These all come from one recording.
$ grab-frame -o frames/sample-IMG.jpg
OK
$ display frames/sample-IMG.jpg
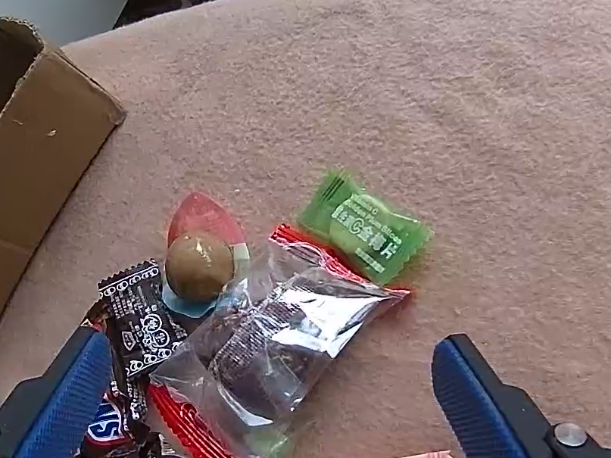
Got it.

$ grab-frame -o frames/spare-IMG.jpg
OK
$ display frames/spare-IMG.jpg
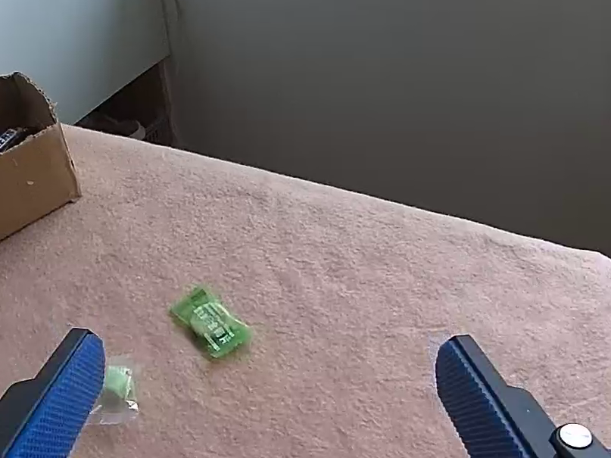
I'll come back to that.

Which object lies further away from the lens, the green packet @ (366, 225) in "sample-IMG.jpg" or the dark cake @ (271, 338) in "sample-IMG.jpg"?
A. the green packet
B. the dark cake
A
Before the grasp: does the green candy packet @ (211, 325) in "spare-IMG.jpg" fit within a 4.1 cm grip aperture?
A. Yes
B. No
A
